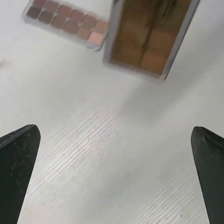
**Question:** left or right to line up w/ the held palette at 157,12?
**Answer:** right

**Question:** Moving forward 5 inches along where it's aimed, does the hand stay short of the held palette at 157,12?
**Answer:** No

